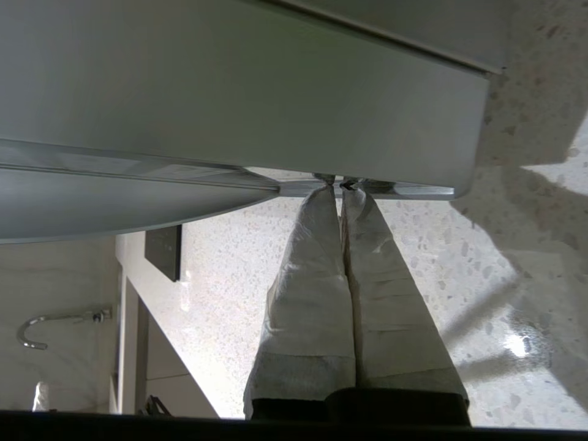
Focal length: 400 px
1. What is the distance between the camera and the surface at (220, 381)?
roughly 355 mm
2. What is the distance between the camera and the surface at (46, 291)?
roughly 1106 mm
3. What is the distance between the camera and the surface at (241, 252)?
roughly 315 mm
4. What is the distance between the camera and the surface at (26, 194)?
roughly 129 mm
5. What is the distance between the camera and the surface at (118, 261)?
roughly 1196 mm
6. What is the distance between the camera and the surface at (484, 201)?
roughly 131 mm
